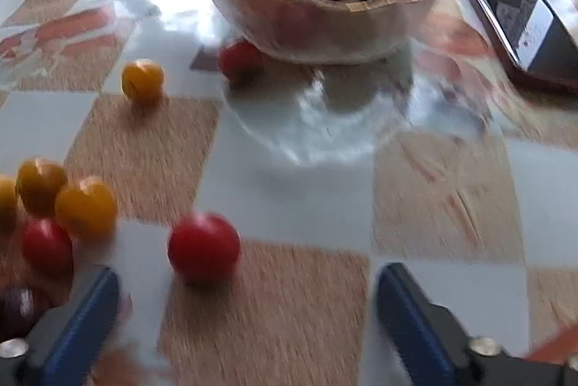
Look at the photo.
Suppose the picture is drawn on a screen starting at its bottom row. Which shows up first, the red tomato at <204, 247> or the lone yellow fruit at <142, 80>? the red tomato
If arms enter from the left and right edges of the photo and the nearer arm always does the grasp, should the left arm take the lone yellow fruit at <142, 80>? yes
